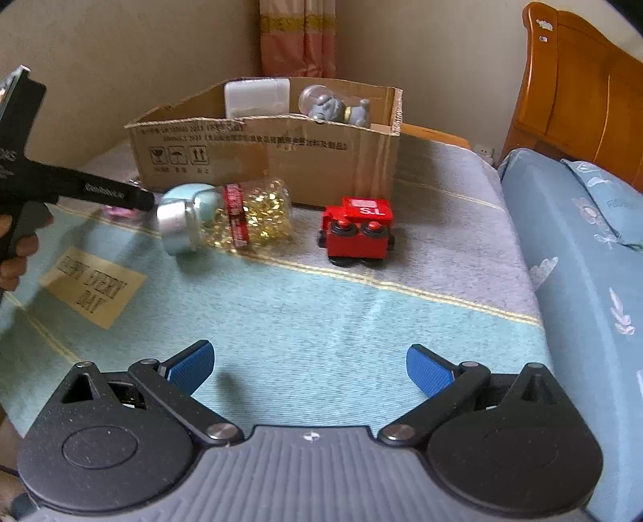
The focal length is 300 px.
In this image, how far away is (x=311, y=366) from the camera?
0.160 meters

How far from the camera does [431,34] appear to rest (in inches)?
30.59

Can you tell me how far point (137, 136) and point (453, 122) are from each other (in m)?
1.171

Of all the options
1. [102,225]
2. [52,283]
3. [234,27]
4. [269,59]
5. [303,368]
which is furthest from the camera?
[269,59]

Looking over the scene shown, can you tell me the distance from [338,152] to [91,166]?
36.9 centimetres

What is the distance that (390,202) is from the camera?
270 millimetres

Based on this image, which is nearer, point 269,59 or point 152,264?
point 152,264

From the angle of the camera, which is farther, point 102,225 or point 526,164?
point 526,164

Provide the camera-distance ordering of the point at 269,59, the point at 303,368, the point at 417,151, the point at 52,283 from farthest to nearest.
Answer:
1. the point at 269,59
2. the point at 417,151
3. the point at 52,283
4. the point at 303,368

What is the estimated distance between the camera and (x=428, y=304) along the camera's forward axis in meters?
0.190

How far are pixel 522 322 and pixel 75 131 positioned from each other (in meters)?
0.636

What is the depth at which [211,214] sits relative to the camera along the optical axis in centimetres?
19.1

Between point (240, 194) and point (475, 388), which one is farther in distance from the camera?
point (240, 194)

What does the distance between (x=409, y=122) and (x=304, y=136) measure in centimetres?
108.5

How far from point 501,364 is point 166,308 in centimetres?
22.2

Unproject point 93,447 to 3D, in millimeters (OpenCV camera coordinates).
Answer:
(-44, 35, 41)

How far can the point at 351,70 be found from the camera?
38.69 inches

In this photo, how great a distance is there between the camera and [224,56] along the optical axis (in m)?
0.648

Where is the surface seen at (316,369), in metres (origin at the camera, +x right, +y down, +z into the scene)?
(0.003, 0.051, 0.158)

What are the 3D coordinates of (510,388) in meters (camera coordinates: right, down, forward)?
(0.058, 0.032, 0.068)

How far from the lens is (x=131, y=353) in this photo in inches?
6.23

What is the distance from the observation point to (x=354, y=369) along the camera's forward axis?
159mm

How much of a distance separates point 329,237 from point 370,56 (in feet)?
3.654
